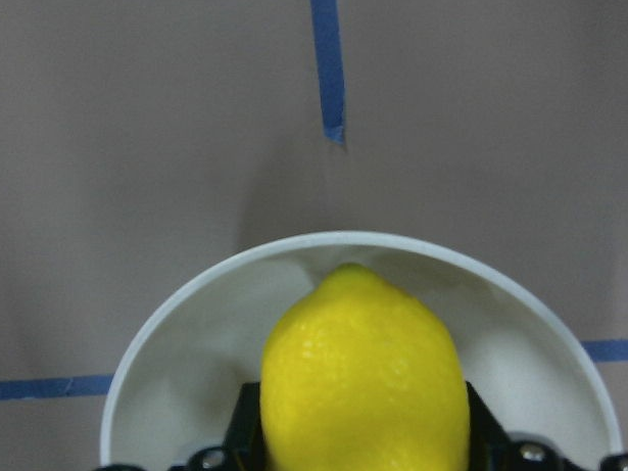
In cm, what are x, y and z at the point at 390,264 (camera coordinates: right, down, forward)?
(3.1, 1.2, 19.3)

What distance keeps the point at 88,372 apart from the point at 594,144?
0.774 feet

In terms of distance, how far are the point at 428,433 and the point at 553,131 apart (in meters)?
0.121

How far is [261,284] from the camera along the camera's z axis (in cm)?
19.4

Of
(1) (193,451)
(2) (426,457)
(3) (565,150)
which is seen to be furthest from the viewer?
(1) (193,451)

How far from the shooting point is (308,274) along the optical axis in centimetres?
19.6

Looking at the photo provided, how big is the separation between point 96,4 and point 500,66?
0.517 ft

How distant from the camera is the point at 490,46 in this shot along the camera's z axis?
0.571 feet

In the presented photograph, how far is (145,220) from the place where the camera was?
203 mm

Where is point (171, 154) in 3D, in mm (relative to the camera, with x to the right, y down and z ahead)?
(-59, -33, 196)

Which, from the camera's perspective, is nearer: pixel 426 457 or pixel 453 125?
pixel 426 457

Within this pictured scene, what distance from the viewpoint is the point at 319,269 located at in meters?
0.195

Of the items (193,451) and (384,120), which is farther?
(193,451)

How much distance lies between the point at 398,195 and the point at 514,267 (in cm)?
5.5

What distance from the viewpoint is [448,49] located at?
176 millimetres

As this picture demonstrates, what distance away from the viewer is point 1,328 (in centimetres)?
22.2

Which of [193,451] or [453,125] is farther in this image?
[193,451]

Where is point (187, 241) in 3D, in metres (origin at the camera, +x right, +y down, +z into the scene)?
(-0.054, 0.003, 0.202)

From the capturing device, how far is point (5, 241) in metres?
0.212

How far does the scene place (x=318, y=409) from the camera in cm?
13.0

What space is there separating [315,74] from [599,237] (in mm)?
128

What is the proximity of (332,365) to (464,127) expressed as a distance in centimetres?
10.5

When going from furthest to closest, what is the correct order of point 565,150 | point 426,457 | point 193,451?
point 193,451 > point 565,150 > point 426,457
